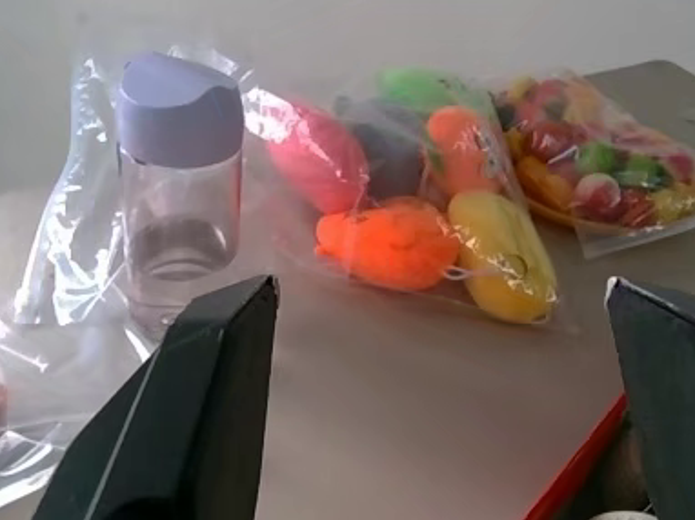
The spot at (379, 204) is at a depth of 41.3 cm.
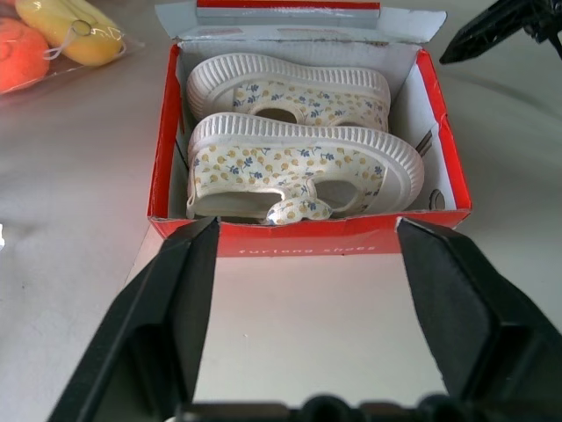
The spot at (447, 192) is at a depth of 21.4 cm.
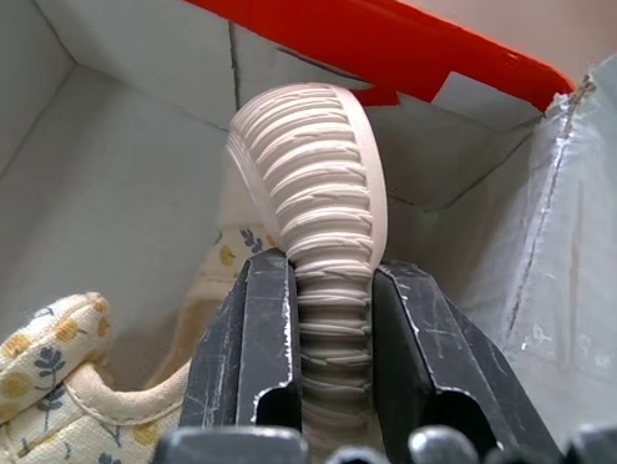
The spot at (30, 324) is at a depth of 10.6 cm.
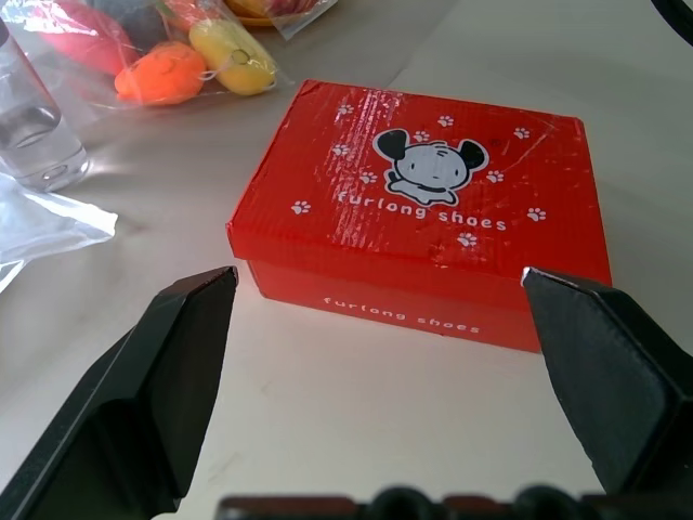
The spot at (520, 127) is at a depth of 26.6 cm.
